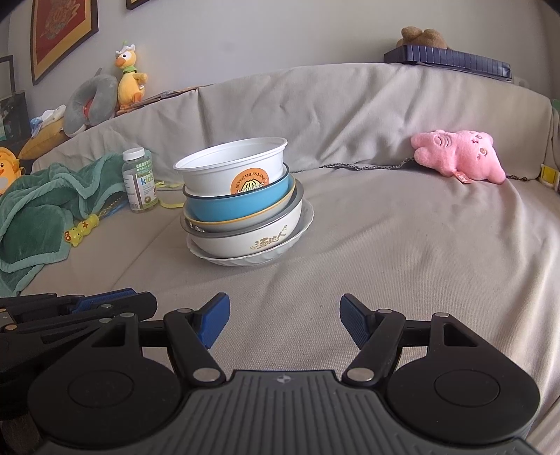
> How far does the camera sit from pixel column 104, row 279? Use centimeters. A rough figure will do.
Approximately 38 centimeters
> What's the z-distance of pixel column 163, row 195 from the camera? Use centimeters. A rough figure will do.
Approximately 71 centimeters
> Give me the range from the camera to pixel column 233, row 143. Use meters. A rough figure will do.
Approximately 0.37 meters
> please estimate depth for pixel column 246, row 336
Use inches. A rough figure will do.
Approximately 10 inches
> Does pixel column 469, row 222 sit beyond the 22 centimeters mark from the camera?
Yes
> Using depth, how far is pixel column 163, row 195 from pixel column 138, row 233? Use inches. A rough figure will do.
Approximately 9 inches
